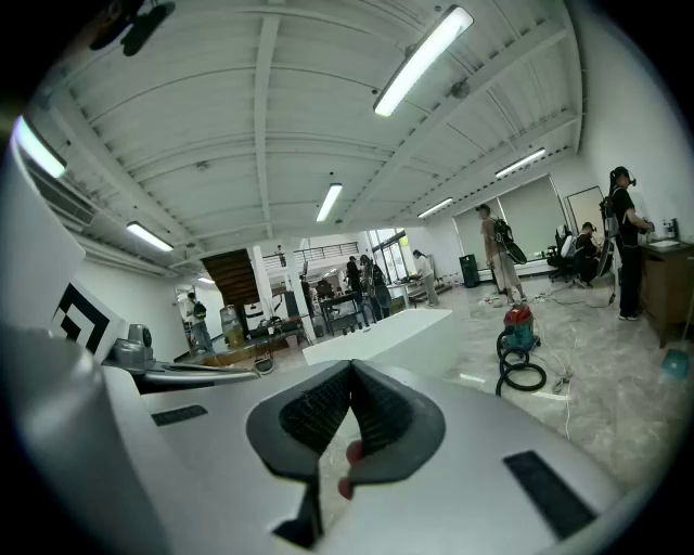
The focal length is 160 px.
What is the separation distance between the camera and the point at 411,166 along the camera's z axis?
8.863ft

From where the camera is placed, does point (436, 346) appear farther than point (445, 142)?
No

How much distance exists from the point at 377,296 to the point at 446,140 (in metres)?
3.076

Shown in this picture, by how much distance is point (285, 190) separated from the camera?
2.598 m

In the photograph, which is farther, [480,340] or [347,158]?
[347,158]

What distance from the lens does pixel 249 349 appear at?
336.9 cm

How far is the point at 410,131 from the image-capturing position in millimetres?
1842

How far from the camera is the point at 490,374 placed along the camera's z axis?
3.669 ft

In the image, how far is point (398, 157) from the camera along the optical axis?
2.245 m

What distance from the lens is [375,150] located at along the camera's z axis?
2.170 meters

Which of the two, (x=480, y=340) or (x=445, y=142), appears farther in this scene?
(x=445, y=142)

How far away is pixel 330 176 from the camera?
8.445 feet

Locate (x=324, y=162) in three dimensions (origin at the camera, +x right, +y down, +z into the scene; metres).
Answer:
(-0.414, -1.791, 2.216)

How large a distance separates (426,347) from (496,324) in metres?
1.577

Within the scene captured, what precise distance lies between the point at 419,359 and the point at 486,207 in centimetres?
290.9

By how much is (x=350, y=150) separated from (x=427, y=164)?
1.658 meters

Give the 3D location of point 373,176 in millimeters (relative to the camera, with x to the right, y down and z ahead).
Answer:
(419, -1945, 2833)
